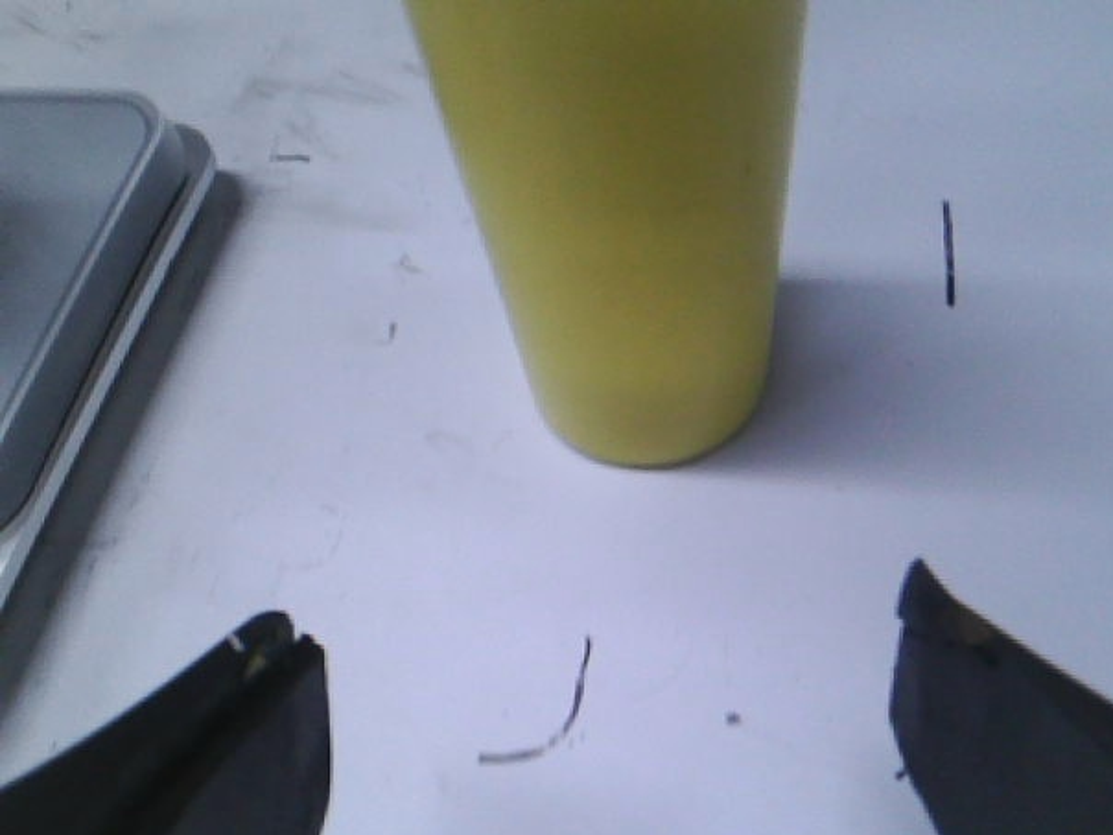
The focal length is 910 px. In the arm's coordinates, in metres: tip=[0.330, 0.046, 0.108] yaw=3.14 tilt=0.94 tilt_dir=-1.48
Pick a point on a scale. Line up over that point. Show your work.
Scale: at (104, 183)
Spot straight below the gripper: (667, 807)
Gap right in the image ≈ -0.145 m
Gap up in the image ≈ 0.162 m
Image right, in the arm's axes = (cos(yaw), sin(yaw)) = (cos(3.14), sin(3.14)) = (-1.000, 0.002)
Image up, in the arm's axes = (-sin(yaw), cos(yaw)) = (-0.002, -1.000)
Move = gap right * image right + gap up * image up = -0.145 * (-1.000, 0.002) + 0.162 * (-0.002, -1.000) = (0.145, -0.162) m
Goal = tip + move = (0.330, 0.046) + (0.145, -0.162) = (0.475, -0.116) m
Distance to move = sqrt(0.145^2 + (-0.162)^2) = 0.217 m
Lined up to begin with (within 0.02 m)? 0.217 >= 0.02, so no
